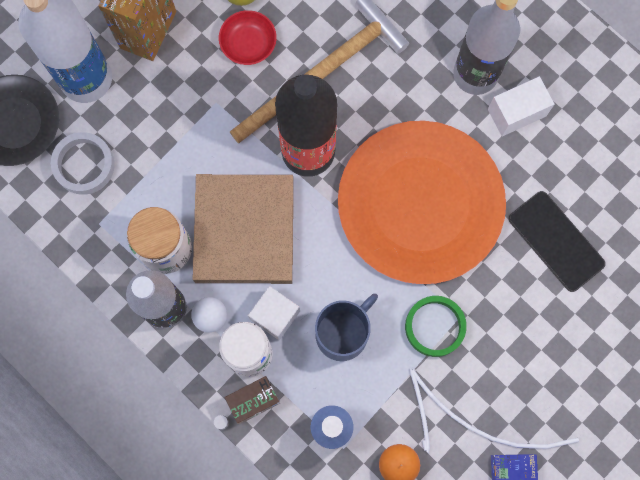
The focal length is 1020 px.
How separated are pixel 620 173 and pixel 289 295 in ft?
1.88

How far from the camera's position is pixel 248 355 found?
4.794 feet

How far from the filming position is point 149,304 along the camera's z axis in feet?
4.76

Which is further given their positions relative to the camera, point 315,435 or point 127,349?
point 127,349

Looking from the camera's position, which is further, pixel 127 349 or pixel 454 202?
pixel 127 349

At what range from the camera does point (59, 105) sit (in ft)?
5.55

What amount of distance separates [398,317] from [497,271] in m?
0.18

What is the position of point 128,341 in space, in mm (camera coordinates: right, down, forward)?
(-444, 235, 2375)

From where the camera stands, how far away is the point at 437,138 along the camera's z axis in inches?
65.46

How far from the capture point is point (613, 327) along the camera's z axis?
5.305 ft

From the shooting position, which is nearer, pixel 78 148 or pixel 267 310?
pixel 267 310

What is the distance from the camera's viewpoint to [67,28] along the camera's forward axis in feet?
4.77

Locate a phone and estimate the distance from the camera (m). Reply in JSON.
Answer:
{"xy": [557, 241], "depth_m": 1.636}

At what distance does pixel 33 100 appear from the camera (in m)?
1.69

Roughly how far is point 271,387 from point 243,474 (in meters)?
0.83

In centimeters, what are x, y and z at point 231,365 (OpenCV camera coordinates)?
(-12.8, 18.1, 147.5)

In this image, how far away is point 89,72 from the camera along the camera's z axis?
1590 millimetres

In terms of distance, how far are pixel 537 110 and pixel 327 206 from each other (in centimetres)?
36.7
